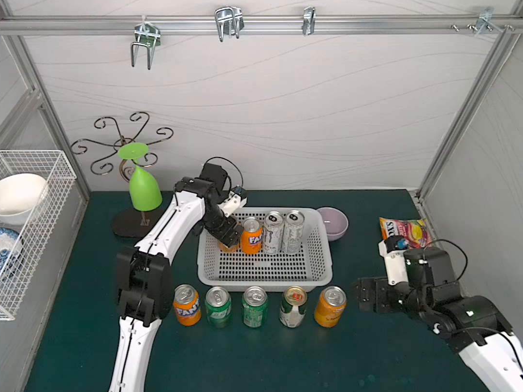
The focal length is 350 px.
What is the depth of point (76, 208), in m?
1.222
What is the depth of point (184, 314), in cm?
86.9
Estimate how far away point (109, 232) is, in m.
1.133
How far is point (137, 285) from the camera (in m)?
0.631
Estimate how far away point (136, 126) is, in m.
0.956
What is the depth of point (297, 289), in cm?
87.7
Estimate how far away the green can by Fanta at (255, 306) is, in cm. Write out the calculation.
Actual size: about 11.7 cm
Endpoints: (255, 284), (255, 328)
Size in the image = 328 - 284 = 44 px
Distance = focal length * actual size / size in the image = 350 * 11.7 / 44 = 93.1 cm
